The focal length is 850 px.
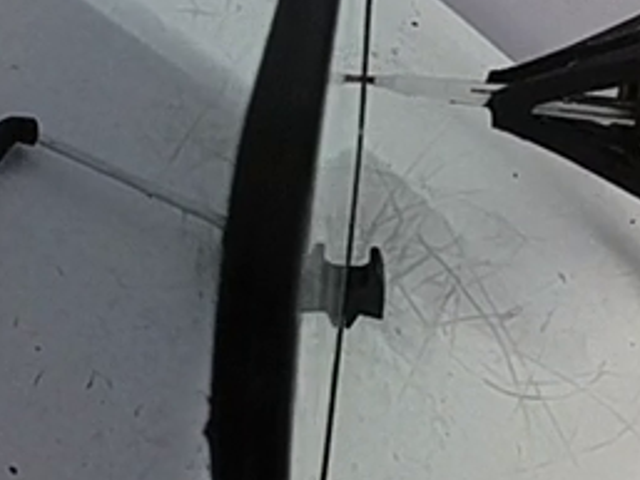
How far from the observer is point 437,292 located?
417mm

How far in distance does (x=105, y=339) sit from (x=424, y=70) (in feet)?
1.117

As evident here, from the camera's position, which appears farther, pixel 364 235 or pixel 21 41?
pixel 364 235

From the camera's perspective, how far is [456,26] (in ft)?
2.116

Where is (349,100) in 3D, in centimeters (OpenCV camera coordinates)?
(1.7, -7.9, 47.8)

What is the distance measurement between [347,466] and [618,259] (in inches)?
12.71

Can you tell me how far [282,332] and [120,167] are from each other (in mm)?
292

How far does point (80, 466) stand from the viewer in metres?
0.253

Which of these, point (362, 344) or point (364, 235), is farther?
point (364, 235)

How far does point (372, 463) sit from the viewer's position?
0.325 metres

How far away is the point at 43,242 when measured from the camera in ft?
0.969

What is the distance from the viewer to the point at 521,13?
675mm

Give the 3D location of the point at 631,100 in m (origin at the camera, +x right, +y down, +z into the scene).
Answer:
(0.122, -0.052, 0.312)

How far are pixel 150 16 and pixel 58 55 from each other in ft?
0.240

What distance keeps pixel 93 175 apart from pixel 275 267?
283 millimetres

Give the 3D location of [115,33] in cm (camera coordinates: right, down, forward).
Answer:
(-9.8, -9.9, 38.9)

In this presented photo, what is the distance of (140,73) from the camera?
382 mm

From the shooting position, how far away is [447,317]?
41.0 cm

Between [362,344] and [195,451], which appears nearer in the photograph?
[195,451]

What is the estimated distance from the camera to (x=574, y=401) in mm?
430

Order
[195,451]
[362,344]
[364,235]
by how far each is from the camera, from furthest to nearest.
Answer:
[364,235] > [362,344] > [195,451]

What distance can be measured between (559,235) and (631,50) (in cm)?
24.0

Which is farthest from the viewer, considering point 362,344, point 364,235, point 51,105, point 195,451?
point 364,235
